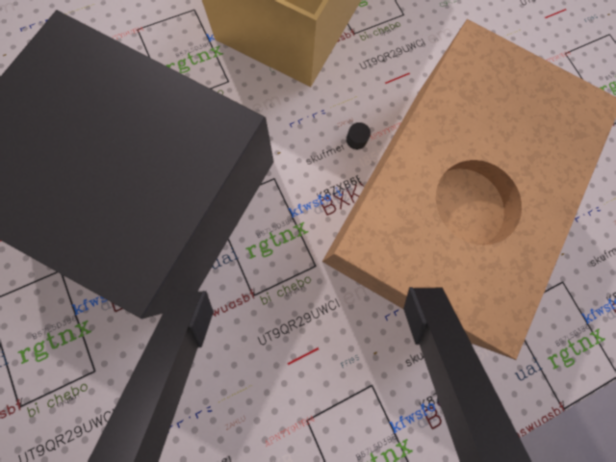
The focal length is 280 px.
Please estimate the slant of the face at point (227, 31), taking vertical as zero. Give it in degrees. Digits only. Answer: 0
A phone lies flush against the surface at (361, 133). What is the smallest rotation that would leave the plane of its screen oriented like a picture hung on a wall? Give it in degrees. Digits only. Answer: 90
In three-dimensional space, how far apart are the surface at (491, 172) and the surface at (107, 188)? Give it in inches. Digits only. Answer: 9.0
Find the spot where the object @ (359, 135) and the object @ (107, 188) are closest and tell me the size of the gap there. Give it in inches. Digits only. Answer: 2.6
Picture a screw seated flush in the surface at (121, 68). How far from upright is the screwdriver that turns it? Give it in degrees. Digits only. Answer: 0
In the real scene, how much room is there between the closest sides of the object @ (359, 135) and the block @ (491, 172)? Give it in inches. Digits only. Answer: 0.7
